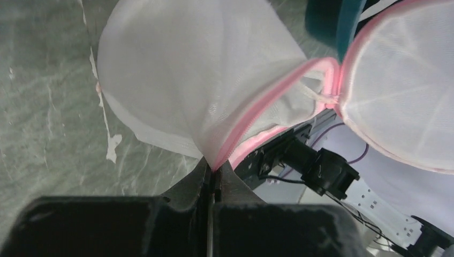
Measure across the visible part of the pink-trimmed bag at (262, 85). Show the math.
Real size: about 25.2 cm
Opposite edges: (101, 85), (423, 85)
Apparent size = 423 - 101 = 322 px
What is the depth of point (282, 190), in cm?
70.4
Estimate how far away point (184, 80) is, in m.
0.145
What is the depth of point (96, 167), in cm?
22.2
